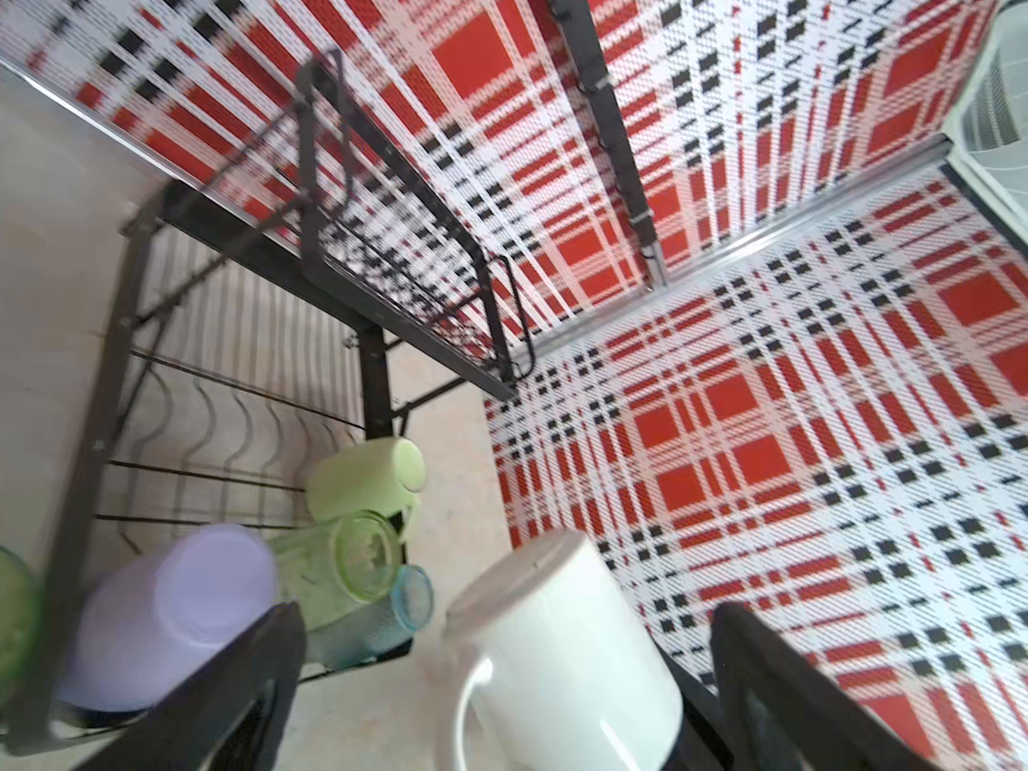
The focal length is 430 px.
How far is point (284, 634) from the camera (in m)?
0.087
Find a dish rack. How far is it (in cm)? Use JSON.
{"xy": [268, 298], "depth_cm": 53.7}
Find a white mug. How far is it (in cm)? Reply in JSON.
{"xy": [563, 678], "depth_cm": 16.7}
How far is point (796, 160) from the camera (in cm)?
71.1
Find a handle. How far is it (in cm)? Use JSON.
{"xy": [478, 665], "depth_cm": 17.1}
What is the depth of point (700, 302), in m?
0.875
